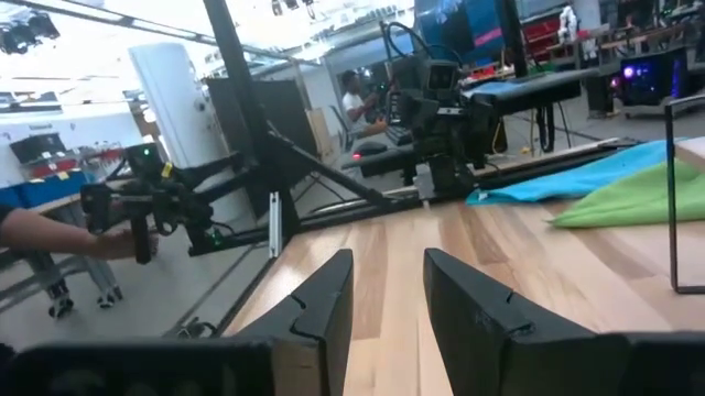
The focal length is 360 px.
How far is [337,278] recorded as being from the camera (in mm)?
83

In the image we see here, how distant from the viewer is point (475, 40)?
3.422 feet

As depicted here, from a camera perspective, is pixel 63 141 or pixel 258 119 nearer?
pixel 258 119

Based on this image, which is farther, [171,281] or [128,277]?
[128,277]

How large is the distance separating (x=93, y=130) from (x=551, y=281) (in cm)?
491.0

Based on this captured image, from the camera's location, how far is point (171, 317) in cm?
273.4

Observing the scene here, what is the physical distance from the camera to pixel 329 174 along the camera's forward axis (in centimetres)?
79.2

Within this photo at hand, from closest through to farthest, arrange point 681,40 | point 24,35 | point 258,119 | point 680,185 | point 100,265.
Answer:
point 680,185, point 258,119, point 100,265, point 24,35, point 681,40

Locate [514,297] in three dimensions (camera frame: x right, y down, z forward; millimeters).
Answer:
(33, 20, 72)

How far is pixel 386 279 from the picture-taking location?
518 mm

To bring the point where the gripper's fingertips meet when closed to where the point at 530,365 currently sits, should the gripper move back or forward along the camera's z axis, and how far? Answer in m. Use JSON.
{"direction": "back", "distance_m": 0.057}

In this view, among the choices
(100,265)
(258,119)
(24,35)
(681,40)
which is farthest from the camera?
(681,40)

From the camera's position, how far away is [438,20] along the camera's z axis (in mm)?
1218

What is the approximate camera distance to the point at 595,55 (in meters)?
5.303

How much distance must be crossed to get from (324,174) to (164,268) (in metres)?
3.834

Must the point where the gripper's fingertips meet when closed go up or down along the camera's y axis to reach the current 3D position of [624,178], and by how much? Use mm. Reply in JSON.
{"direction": "up", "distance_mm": 53}

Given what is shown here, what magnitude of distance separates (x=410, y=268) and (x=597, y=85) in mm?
5839

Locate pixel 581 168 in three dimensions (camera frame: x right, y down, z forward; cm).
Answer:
(43.3, -6.1, 67.7)

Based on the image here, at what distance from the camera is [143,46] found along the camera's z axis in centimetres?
411.2

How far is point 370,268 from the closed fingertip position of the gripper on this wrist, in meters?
0.465

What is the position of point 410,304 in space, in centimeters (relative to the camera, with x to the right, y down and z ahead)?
(7.0, 12.9, 44.5)

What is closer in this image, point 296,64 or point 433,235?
point 433,235

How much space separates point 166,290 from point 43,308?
1269mm

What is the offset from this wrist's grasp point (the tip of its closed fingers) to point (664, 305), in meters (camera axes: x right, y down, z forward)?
(0.278, 0.079, 0.220)

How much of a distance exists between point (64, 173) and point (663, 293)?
4136mm

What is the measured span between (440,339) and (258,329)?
0.164 feet

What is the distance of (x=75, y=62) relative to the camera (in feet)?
12.884
